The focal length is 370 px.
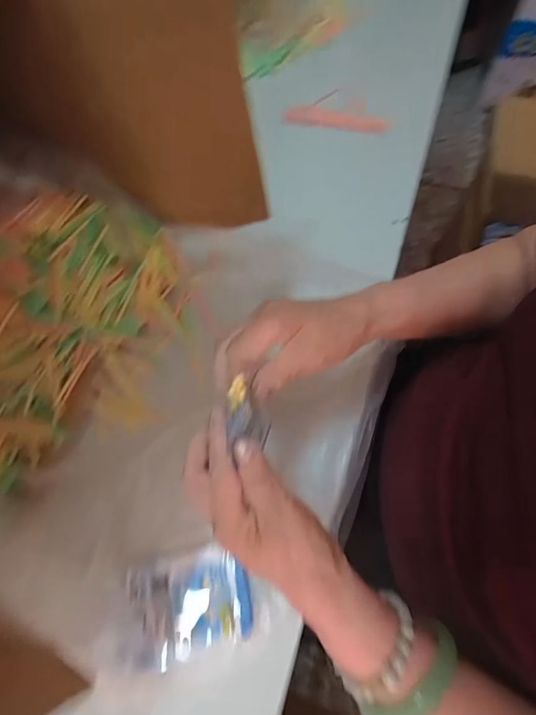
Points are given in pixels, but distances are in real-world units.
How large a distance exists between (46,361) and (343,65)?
2.758 ft

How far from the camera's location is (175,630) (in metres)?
0.309

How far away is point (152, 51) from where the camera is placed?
0.309 metres

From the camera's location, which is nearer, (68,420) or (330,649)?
(330,649)

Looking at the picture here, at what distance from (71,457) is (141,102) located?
356 millimetres

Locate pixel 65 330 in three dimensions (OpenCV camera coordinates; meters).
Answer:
(-0.212, -0.029, 0.400)

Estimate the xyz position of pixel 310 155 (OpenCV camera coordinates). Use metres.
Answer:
(0.105, -0.496, 0.893)

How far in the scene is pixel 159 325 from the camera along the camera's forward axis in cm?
42.9

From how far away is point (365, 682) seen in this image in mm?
225

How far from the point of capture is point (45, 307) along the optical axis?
1.280 ft

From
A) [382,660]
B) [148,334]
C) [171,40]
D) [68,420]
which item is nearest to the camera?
[382,660]

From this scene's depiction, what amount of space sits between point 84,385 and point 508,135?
777mm

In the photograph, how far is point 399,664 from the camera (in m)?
0.224

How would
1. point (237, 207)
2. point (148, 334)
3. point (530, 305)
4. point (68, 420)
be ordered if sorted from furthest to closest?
1. point (237, 207)
2. point (148, 334)
3. point (68, 420)
4. point (530, 305)

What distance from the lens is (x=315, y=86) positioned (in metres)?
0.779

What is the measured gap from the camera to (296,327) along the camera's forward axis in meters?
0.271

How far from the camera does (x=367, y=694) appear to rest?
224 mm

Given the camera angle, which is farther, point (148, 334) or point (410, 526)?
point (148, 334)

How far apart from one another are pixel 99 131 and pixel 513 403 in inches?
19.27

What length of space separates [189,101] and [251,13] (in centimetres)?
52.4

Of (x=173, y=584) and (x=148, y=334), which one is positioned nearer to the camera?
(x=173, y=584)

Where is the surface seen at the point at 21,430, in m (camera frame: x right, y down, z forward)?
(-0.230, 0.067, 0.359)

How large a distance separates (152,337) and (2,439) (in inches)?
6.47
